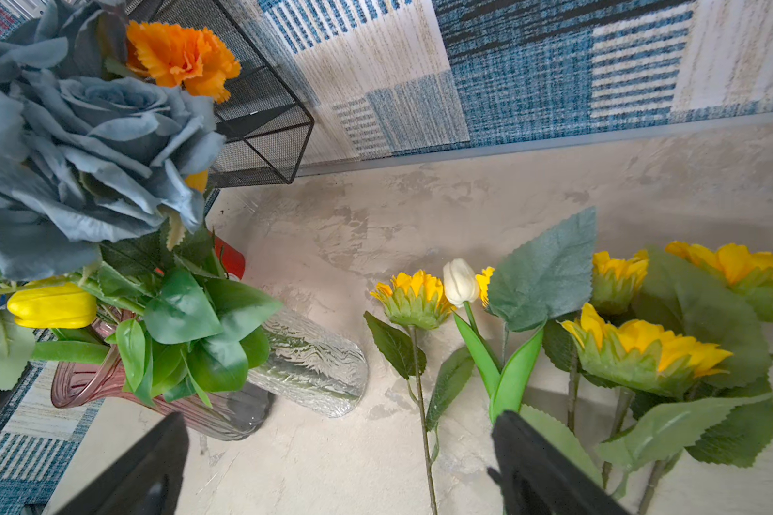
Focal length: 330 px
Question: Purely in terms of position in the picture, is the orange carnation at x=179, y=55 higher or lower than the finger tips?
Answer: In the picture, the orange carnation at x=179, y=55 appears higher than the finger tips.

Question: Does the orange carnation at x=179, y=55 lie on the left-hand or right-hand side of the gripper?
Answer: Compared with the jaws, the orange carnation at x=179, y=55 is off to the left.

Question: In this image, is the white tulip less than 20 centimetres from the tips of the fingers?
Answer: No

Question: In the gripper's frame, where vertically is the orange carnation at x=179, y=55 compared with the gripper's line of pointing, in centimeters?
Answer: The up/down move of the end effector in its own frame that lines it up with the orange carnation at x=179, y=55 is 9.7 centimetres up.

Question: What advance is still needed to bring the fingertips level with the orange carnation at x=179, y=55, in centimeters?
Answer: The remaining forward travel before the fingers are even with the orange carnation at x=179, y=55 is 15.9 centimetres.

